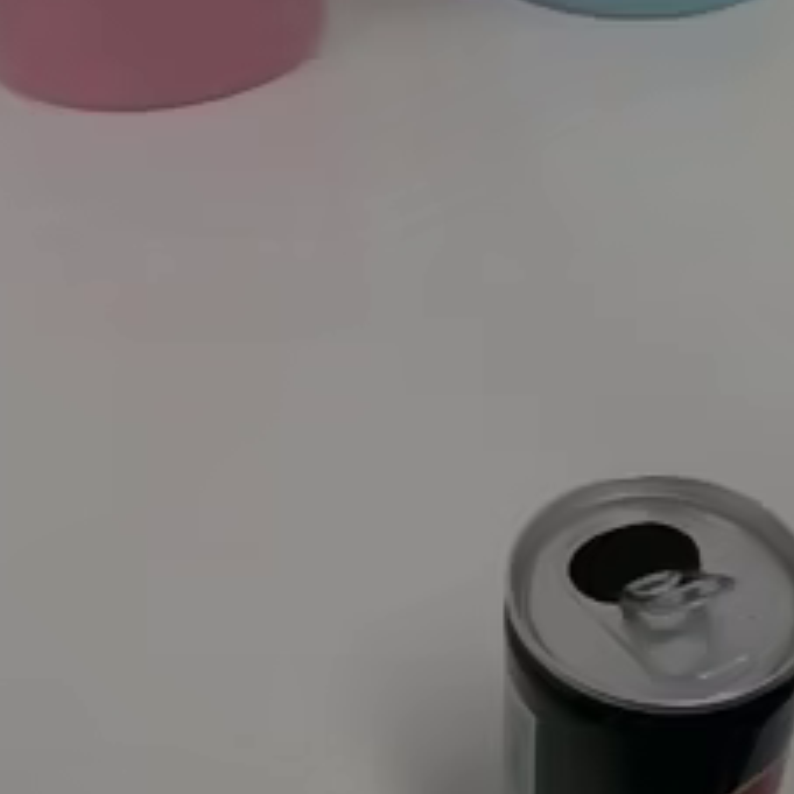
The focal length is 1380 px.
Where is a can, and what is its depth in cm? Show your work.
Position in the image: (659, 673)
Edges: (509, 741), (789, 745)
Apparent size = sqrt((789 - 509)^2 + (745 - 741)^2) = 280 px
True size: about 4.8 cm
Depth = focal length * true size / apparent size = 1380 * 4.8 / 280 = 23.7 cm
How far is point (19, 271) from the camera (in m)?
0.475
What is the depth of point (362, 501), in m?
0.388
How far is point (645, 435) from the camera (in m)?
0.408
